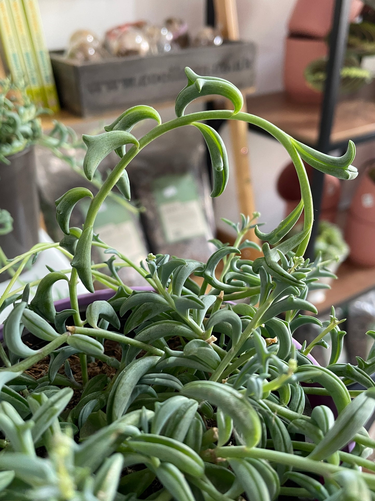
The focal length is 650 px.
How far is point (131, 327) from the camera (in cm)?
53.1
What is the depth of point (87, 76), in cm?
92.7
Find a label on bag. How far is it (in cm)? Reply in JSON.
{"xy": [179, 207], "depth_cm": 115.5}
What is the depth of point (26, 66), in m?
0.939
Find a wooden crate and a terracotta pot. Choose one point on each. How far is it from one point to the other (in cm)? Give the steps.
Wooden crate: pixel (146, 75), depth ≈ 97.5 cm
Terracotta pot: pixel (298, 66), depth ≈ 113.8 cm
Offset in the image plane ≈ 26.4 cm
Depth offset = 113.8 − 97.5 = 16.3 cm
Total distance = √(offset in the image plane² + depth offset²) = √(26.4² + 16.3²) = 31.0 cm
